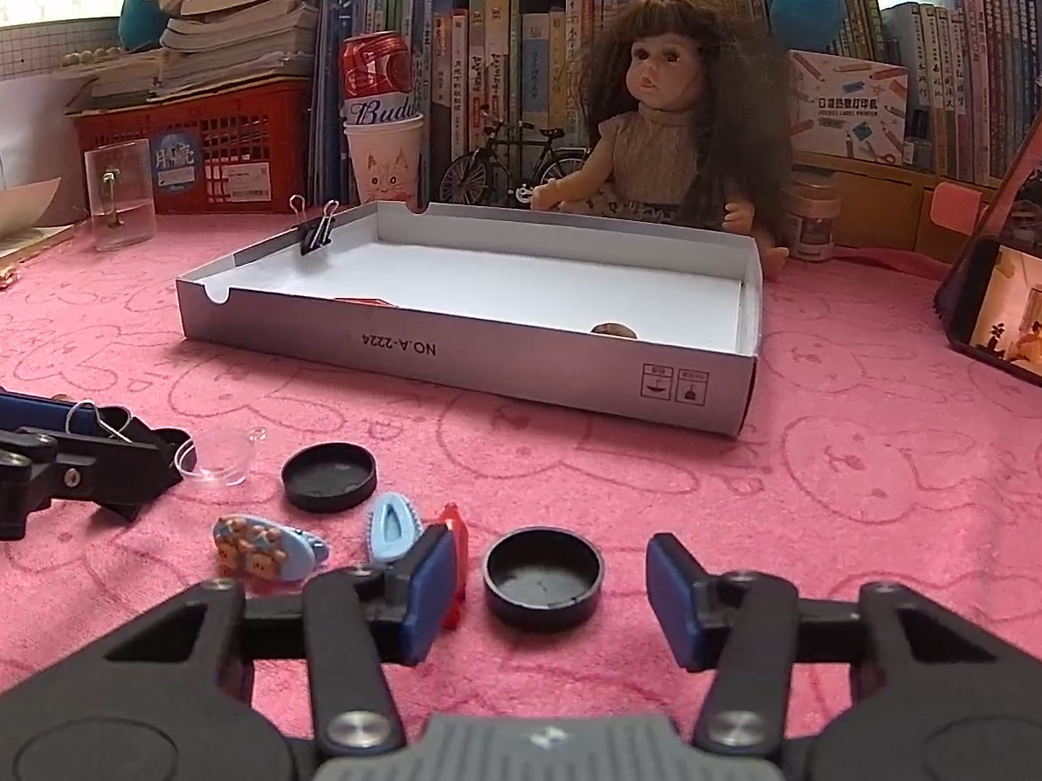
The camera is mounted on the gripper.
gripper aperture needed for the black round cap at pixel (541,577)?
Best guess: 0.033 m.
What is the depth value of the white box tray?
It's 0.397 m away.
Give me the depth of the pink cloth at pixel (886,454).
Maybe 0.254 m.
